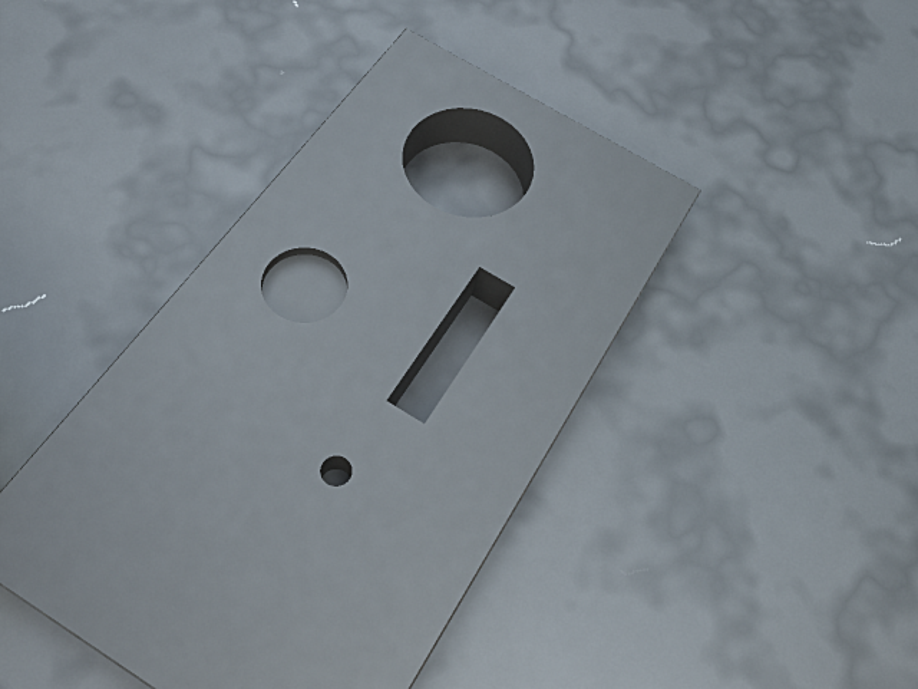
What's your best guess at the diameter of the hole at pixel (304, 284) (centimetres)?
2.3

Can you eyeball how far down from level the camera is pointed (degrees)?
64

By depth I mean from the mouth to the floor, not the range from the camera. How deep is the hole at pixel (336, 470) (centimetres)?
1.1

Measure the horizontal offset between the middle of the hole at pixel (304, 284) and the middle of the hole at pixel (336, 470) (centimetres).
5.2

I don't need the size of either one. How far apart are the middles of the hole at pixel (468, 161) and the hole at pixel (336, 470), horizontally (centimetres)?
9.9

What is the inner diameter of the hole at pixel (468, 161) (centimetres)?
3.8

